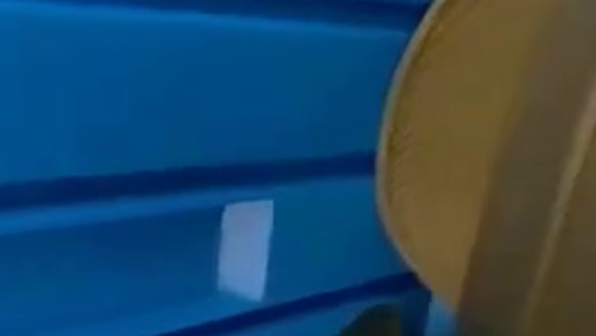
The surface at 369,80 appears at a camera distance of 0.13 metres.
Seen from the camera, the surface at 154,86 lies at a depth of 0.11 metres.
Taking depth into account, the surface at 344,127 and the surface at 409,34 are 0.02 metres apart.
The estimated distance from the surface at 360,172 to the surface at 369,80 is 0.02 metres.
